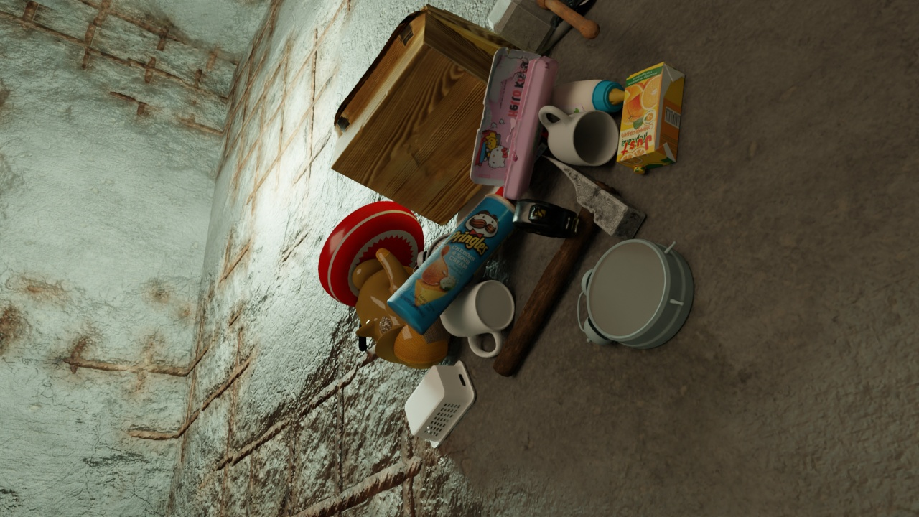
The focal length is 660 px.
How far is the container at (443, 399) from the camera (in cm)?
103.1
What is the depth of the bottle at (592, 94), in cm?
90.0
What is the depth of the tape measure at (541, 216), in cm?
85.2
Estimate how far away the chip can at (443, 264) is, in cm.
96.5
